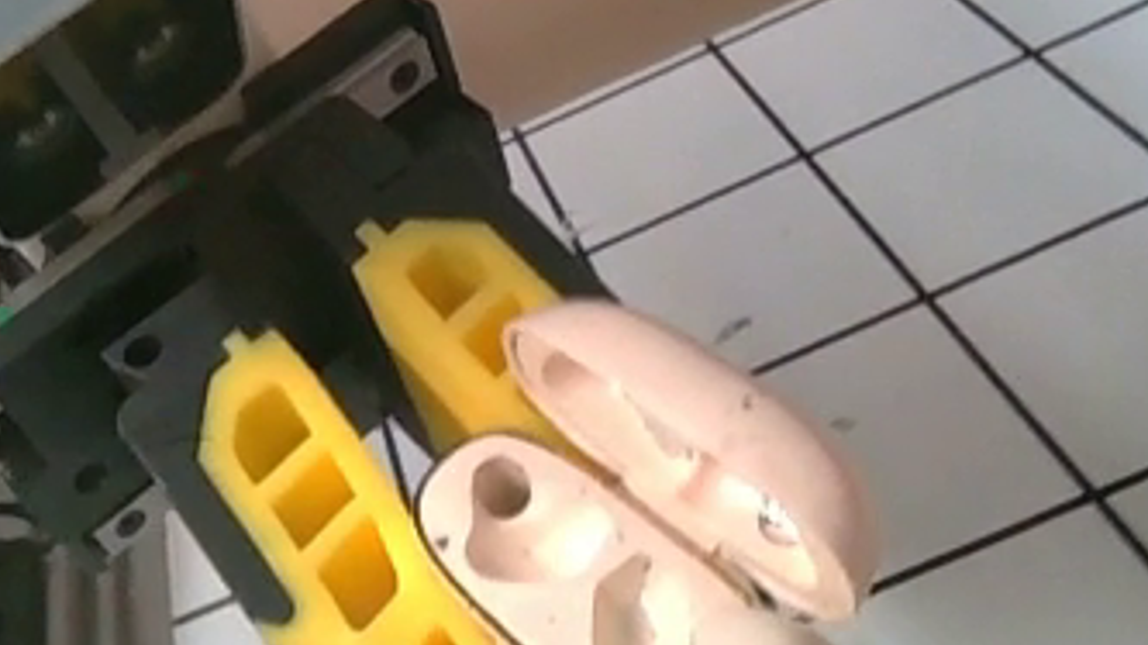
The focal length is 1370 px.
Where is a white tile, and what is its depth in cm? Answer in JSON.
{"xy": [998, 167], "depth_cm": 51.4}
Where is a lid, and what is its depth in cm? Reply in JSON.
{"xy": [736, 474], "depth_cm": 15.4}
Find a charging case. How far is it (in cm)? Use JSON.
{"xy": [653, 570], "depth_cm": 15.8}
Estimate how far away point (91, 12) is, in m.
0.150
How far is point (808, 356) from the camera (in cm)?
48.4
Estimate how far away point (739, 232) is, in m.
0.544
